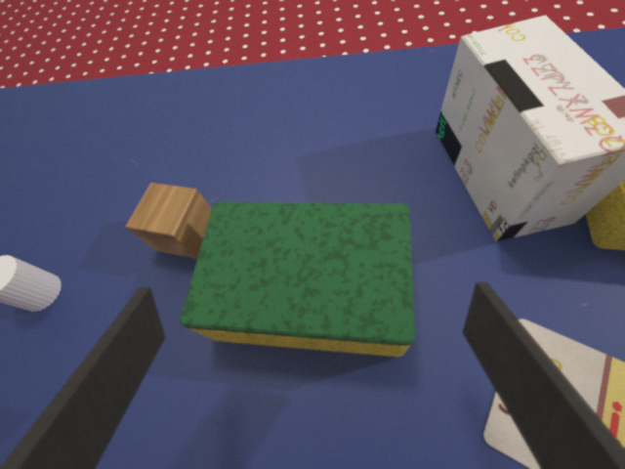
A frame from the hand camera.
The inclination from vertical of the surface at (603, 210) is 0 deg.
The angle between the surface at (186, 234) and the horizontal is 90 deg.
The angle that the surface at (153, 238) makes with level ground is 90 deg.
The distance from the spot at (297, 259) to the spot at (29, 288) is 6 inches.
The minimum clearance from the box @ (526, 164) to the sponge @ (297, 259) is 2 inches.
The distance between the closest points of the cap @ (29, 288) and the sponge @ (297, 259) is 4 inches.
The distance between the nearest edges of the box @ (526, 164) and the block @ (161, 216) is 6 inches.
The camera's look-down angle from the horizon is 61 deg.
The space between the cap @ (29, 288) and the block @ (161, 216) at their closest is 2 inches.
